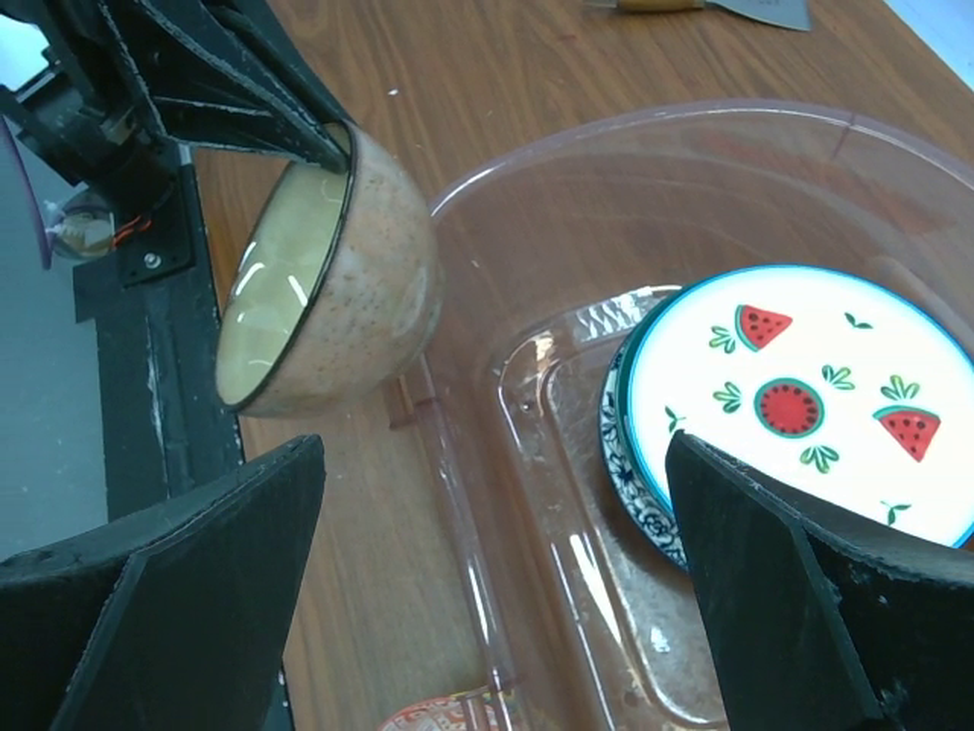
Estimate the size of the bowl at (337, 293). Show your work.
Real size ~ 10.5 cm
Edge pixels: (285, 417), (393, 161)
Size in the image = sqrt((393 - 285)**2 + (417 - 161)**2) = 278 px
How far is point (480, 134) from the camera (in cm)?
57.5
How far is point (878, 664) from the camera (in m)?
0.066
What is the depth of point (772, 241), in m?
0.427
